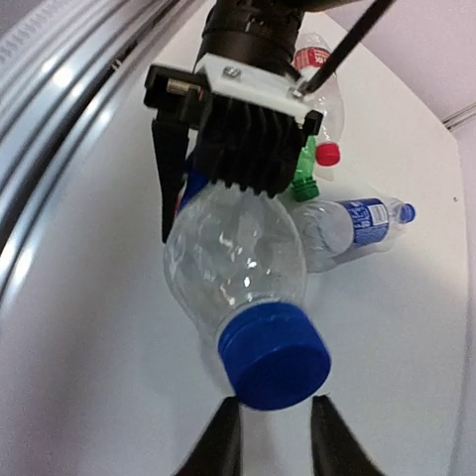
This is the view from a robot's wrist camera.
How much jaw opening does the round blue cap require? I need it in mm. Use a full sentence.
Width-wise, the round blue cap comes in at 26 mm.
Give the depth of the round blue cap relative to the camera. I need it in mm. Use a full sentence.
The distance between the lens and the round blue cap is 79 mm.
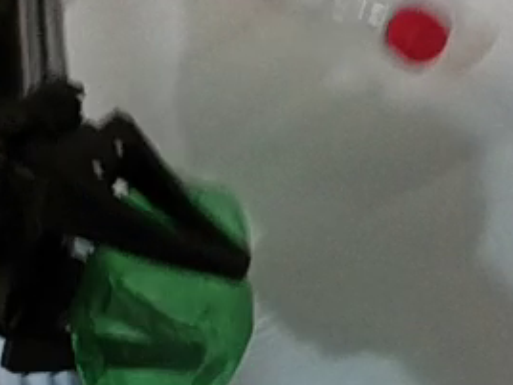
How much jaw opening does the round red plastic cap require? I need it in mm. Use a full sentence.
Width-wise, the round red plastic cap comes in at 30 mm.
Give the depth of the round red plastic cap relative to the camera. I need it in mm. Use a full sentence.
The distance between the lens and the round red plastic cap is 314 mm.
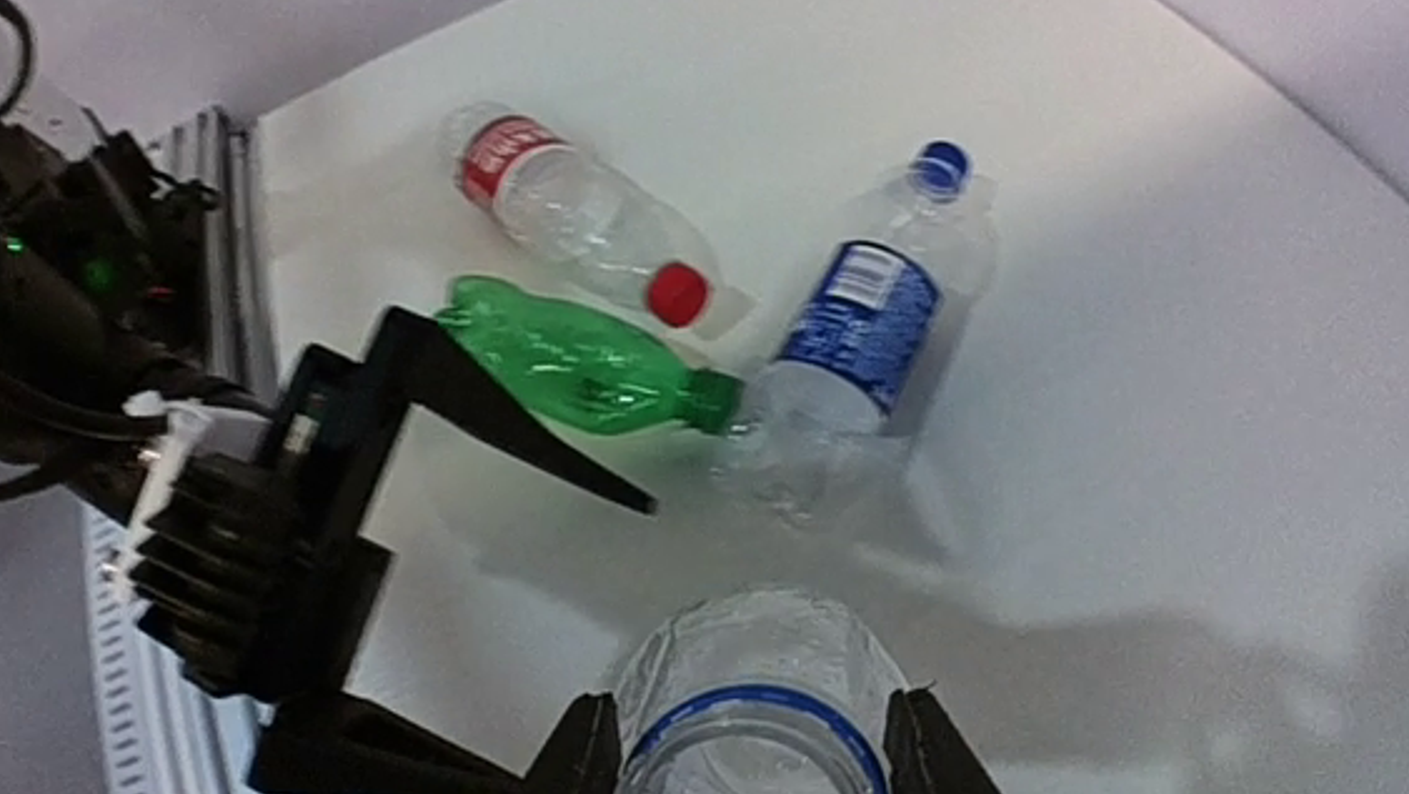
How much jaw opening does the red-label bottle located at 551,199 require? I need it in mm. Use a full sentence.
Width-wise, the red-label bottle located at 551,199 comes in at 67 mm.
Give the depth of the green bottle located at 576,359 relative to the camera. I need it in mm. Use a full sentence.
The distance between the lens and the green bottle located at 576,359 is 408 mm.
